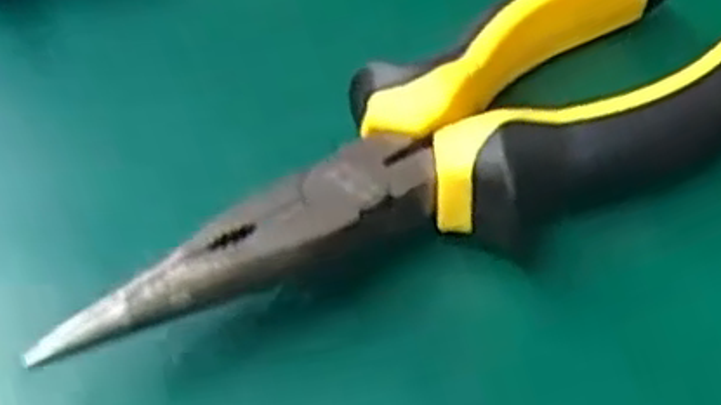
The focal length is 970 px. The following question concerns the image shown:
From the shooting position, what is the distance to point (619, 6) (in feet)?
0.732

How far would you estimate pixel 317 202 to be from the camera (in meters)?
0.174

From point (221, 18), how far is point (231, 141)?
4.70 inches

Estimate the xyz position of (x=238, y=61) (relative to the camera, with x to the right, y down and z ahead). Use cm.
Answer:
(-8.5, -10.0, 74.0)

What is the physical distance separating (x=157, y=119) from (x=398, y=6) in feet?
0.639

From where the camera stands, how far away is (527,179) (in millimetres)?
178

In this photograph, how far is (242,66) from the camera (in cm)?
74.4

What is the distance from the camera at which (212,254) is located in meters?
0.162

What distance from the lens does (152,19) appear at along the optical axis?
688 millimetres

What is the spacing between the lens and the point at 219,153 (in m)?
0.795

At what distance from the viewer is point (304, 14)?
71.3cm

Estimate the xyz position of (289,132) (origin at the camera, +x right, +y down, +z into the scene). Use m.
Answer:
(-0.055, -0.055, 0.809)

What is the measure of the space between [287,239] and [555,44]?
9.0cm

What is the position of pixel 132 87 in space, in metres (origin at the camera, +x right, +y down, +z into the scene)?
(-0.156, -0.078, 0.728)

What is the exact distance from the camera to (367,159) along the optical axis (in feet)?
0.591
